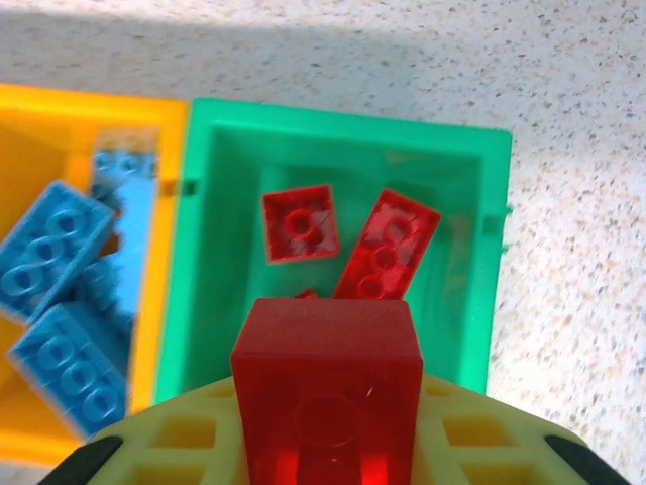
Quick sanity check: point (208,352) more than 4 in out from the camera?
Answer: Yes.
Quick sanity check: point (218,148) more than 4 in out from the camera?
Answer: Yes.
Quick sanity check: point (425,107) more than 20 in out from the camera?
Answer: No.
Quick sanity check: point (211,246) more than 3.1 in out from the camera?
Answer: Yes.
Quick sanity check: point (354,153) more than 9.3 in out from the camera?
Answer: No.
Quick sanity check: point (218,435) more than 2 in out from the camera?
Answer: Yes.
